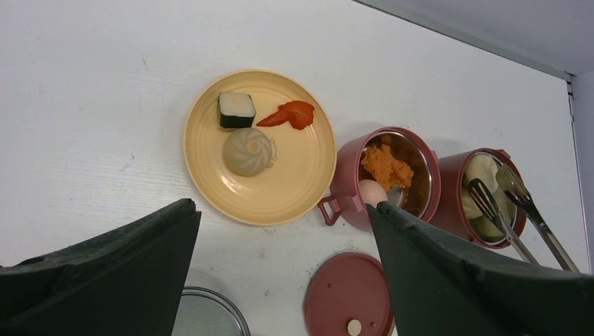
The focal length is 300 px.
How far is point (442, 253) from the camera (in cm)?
8.2
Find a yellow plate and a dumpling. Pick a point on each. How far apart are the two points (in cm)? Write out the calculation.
Yellow plate: pixel (269, 199), depth ≈ 39.4 cm
Dumpling: pixel (248, 147), depth ≈ 35.8 cm
Difference in the image plane ≈ 6.8 cm
Depth difference = 39.4 − 35.8 = 3.6 cm
Distance = √(difference in the image plane² + depth difference²) = √(6.8² + 3.6²) = 7.7 cm
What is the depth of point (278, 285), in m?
0.39
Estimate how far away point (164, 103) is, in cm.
36.8
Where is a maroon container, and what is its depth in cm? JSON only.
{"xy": [450, 220], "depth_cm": 42.2}
